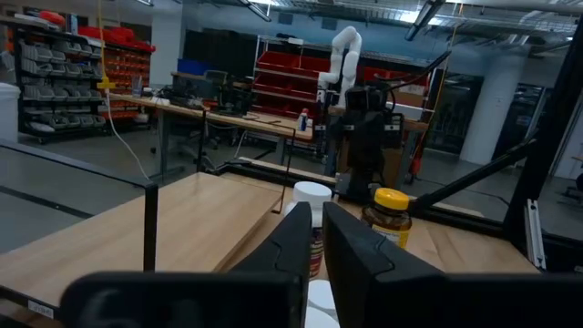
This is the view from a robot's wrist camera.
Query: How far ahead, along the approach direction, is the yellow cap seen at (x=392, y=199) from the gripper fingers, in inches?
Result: 10.7 inches.
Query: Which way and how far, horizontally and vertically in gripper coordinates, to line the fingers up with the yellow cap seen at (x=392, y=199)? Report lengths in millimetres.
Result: 125 millimetres to the right; 125 millimetres down.
